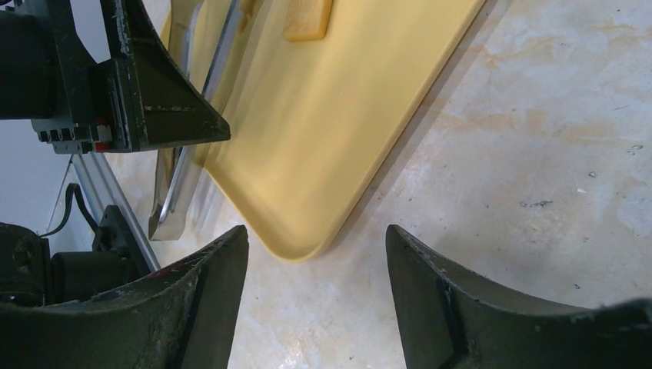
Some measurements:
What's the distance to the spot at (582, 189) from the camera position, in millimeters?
It's 128 millimeters away.
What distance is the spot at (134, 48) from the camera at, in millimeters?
Approximately 191 millimeters.
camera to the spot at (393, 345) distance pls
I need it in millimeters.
It's 169 millimeters away.
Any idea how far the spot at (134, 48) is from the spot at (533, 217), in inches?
Somewhere around 8.9 inches.
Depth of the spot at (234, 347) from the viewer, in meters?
0.246 meters.
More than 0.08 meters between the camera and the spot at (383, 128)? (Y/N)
Y
